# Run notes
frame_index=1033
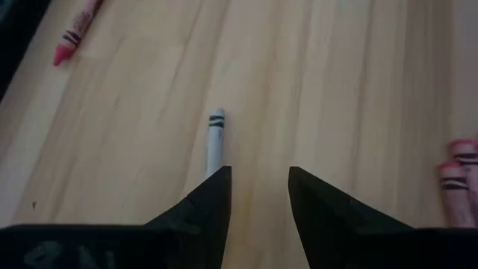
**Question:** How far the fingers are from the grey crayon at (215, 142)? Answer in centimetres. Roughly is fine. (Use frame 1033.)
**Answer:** About 4 cm from the grey crayon at (215, 142).

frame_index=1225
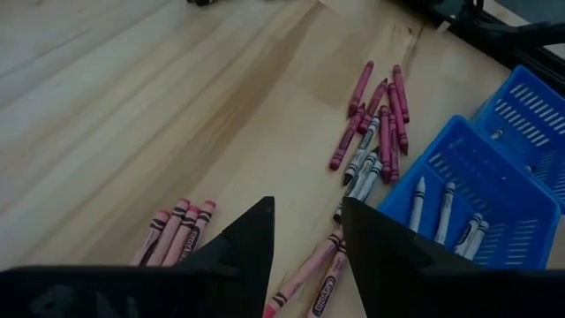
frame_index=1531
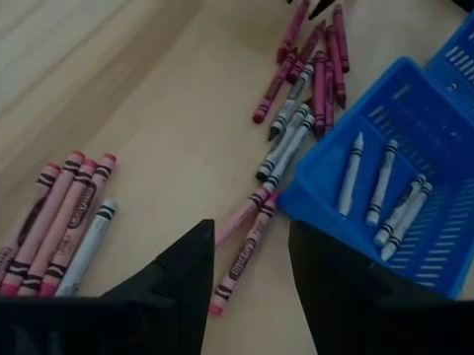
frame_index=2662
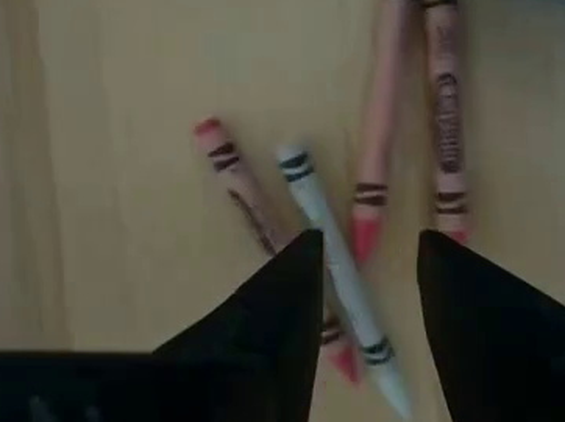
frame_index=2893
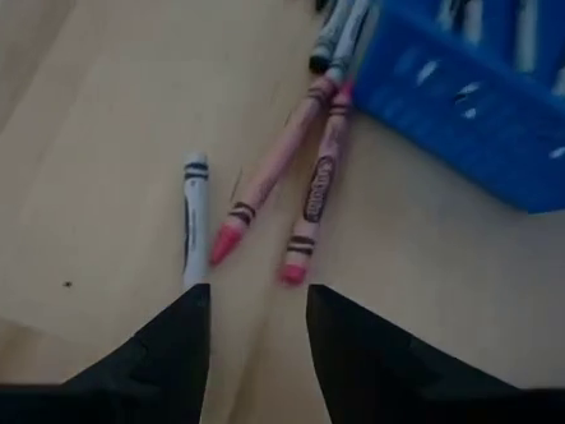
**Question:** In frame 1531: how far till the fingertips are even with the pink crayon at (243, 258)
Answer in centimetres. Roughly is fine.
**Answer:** About 7 cm, forward only.

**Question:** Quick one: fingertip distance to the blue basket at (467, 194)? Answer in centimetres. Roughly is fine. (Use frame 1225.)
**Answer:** That's about 24 cm.

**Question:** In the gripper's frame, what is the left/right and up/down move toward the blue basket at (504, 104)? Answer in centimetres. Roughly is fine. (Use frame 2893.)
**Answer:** The offset is 8 cm to the right and 5 cm up.

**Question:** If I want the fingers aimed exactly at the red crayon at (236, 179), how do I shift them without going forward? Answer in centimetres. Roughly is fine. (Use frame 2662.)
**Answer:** Needs 4 cm to the left and 0 cm up to point at the red crayon at (236, 179).

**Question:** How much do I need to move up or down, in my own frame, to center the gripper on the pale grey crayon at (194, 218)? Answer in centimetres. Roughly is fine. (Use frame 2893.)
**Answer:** Go 1 cm up.

